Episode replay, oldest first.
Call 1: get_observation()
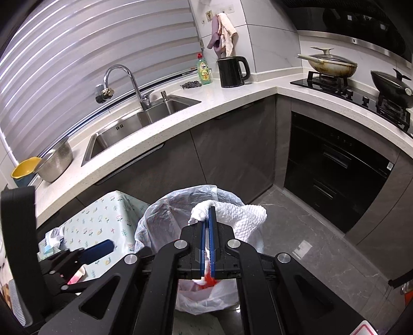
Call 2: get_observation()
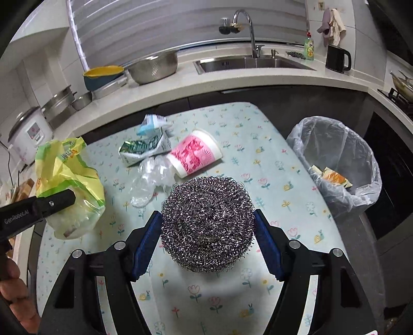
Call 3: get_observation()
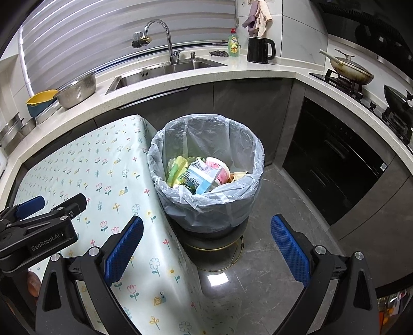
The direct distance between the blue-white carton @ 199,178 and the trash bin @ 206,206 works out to 9 cm.
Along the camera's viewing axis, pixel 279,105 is 82 cm out.
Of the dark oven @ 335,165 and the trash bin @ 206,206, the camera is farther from the dark oven.
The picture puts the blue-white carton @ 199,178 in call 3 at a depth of 34 cm.
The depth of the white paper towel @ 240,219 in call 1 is 16 cm.
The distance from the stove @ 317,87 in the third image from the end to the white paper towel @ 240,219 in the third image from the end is 85 cm.
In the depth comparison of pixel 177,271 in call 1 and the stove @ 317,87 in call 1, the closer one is pixel 177,271 in call 1.
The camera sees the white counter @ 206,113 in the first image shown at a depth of 56 cm.
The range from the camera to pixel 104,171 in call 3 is 31 cm.
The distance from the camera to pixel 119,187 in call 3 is 27 cm.
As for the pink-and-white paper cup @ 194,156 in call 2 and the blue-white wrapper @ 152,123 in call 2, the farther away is the blue-white wrapper.
